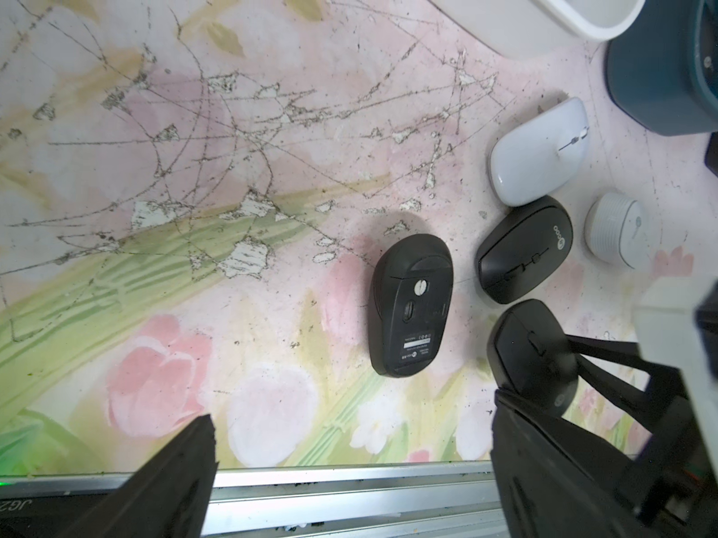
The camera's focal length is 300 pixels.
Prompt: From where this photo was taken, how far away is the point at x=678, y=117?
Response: Depth: 0.274 metres.

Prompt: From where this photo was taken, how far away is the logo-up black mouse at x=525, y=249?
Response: Depth: 0.234 metres.

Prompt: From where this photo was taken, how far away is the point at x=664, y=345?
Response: Depth: 0.129 metres.

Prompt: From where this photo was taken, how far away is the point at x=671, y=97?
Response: Depth: 0.255 metres.

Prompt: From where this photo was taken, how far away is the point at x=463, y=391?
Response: Depth: 0.268 metres.

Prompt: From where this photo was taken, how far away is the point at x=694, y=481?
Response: Depth: 0.139 metres.

